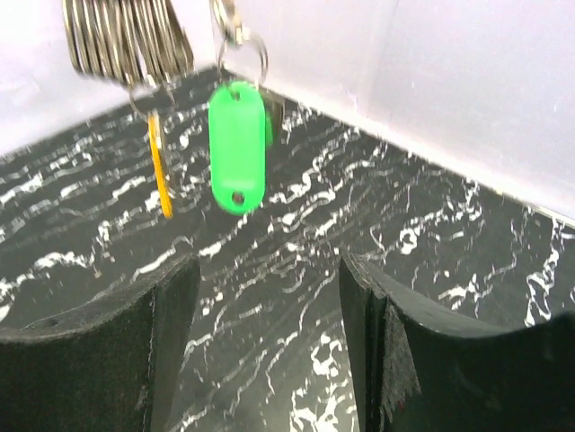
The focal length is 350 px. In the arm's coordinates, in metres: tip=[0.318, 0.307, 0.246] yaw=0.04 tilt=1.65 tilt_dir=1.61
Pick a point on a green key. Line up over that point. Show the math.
Green key: pixel (236, 112)
Where the gripper would land: (272, 417)
Offset right in the picture ≈ -0.011 m
Offset up in the picture ≈ 0.022 m
Picture right, in the arm's axes = (cos(yaw), sin(yaw)) = (cos(0.04), sin(0.04)) = (0.999, 0.040)
Picture up, in the arm's axes = (-sin(yaw), cos(yaw)) = (-0.040, 0.999)
Move = offset right * picture right + offset up * picture up = -0.011 * (0.999, 0.040) + 0.022 * (-0.040, 0.999) = (-0.012, 0.022) m
Goal = tip + move = (0.318, 0.307) + (-0.012, 0.022) = (0.306, 0.329) m
Distance to move = sqrt((-0.012)^2 + 0.022^2) = 0.025 m
Already lined up (within 0.02 m)? 0.025 >= 0.02, so no
